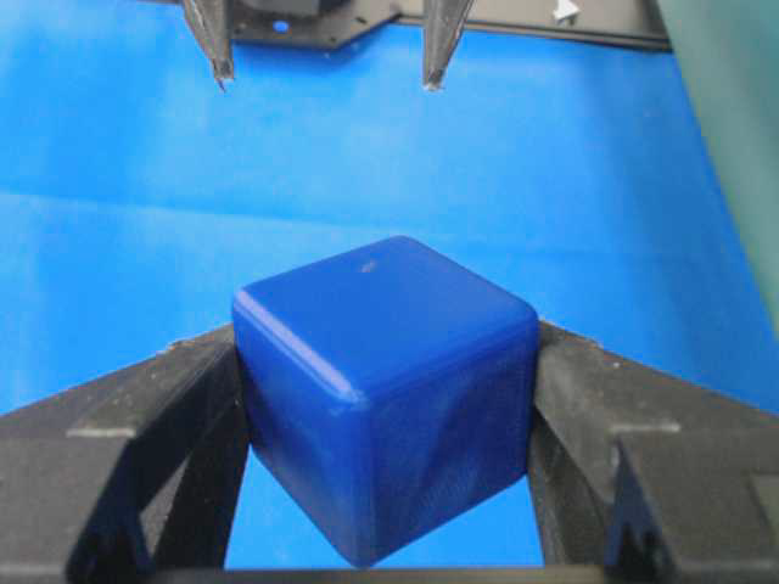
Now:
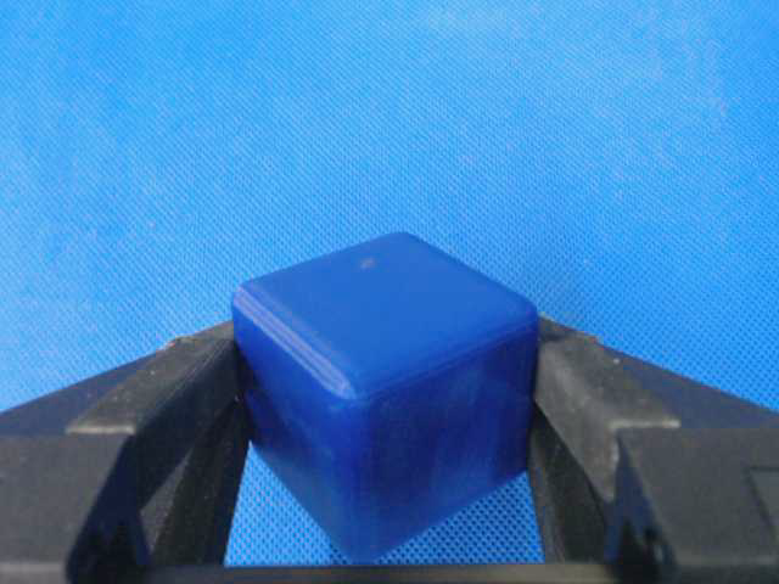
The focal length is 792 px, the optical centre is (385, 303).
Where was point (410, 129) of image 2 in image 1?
hidden
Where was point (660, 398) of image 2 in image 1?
on the gripper
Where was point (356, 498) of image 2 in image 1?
moved
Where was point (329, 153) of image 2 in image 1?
hidden
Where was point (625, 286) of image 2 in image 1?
hidden
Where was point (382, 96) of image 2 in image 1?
hidden
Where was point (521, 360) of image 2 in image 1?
on the gripper
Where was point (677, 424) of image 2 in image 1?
on the gripper
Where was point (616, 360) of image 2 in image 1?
on the gripper
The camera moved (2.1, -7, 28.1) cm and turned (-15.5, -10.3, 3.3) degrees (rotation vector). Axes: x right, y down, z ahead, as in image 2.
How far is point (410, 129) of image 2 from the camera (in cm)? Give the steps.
Same point in image 1: hidden, so can't triangulate
Estimated depth ≈ 21.7 cm
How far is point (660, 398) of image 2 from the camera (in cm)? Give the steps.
Same point in image 1: it moves with the camera, so can't triangulate
Estimated depth ≈ 9.7 cm
